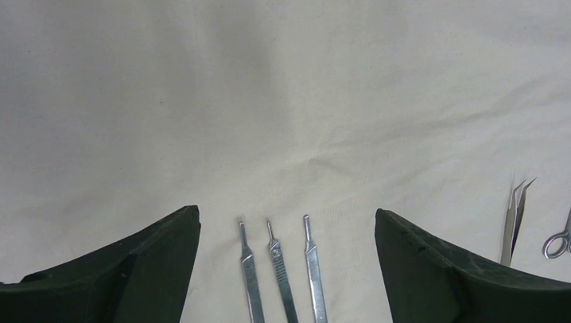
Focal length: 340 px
How far back from the lens is the spot at (410, 41)? Reply in plain English.
The distance between the lens and the spot at (410, 41) is 9.0 inches.
camera to the spot at (47, 283) distance pls
Reply in plain English.
The photo places the spot at (47, 283) at a depth of 2.6 inches.
Estimate depth: the spot at (530, 162). Reply in plain English.
The spot at (530, 162) appears at a camera distance of 11.4 inches.
Determine whether the spot at (527, 228) or the spot at (355, 127) is closer to the camera. Reply in plain English.
Comparing the spot at (527, 228) and the spot at (355, 127), the smaller distance from the camera belongs to the spot at (355, 127).
I need to know: is the spot at (203, 52) nearer the camera than the spot at (513, 117) is? Reply YES or NO.
YES
